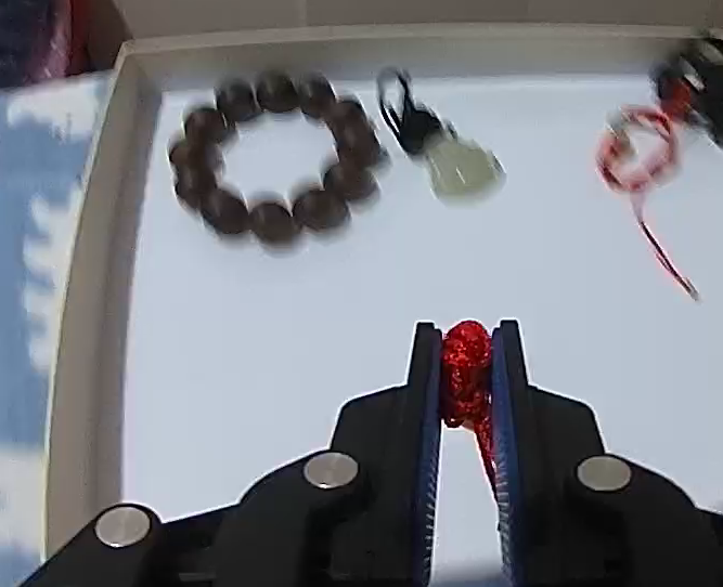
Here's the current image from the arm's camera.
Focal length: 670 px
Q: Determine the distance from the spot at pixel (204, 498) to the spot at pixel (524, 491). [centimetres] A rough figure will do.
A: Roughly 17 centimetres in a straight line.
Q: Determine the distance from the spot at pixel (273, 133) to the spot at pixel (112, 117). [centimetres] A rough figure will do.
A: Roughly 8 centimetres in a straight line.
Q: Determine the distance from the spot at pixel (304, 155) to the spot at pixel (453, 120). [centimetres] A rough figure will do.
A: Roughly 7 centimetres in a straight line.
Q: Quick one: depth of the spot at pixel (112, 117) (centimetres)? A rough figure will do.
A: It's about 28 centimetres away.
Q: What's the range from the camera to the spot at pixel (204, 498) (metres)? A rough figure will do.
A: The depth is 0.22 metres.
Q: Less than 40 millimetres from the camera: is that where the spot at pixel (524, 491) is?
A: no
